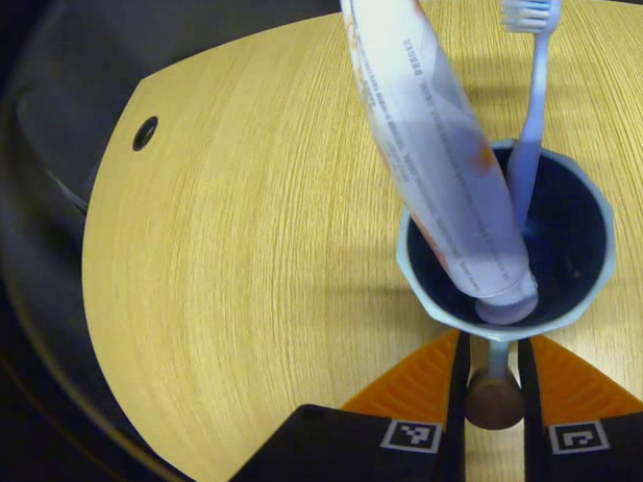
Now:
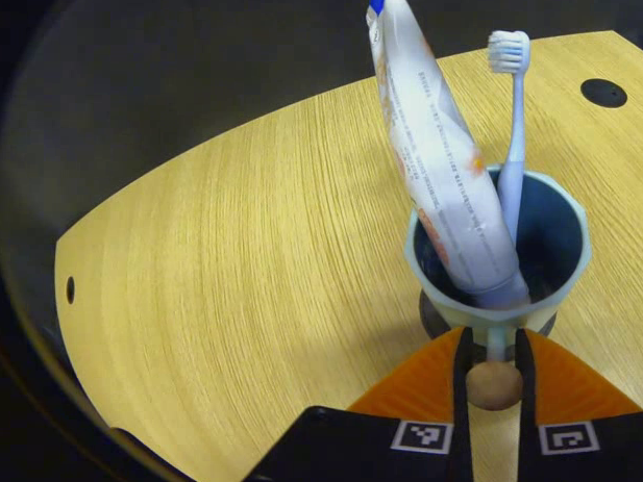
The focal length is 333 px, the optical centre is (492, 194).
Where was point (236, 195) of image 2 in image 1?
[323, 42]
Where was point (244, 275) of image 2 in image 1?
[303, 111]
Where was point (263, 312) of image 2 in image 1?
[307, 148]
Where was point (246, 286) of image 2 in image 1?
[301, 122]
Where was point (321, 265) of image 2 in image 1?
hidden
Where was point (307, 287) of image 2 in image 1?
[364, 131]
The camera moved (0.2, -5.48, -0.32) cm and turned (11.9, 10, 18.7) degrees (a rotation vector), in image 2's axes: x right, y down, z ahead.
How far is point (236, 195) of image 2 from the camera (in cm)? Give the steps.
Match in image 1: (323, 42)
Lens distortion: too large to triangulate
Depth by eye: about 29.4 cm
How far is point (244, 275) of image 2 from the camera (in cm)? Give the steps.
Match in image 1: (303, 111)
Lens distortion: too large to triangulate
Depth by eye: about 24.5 cm
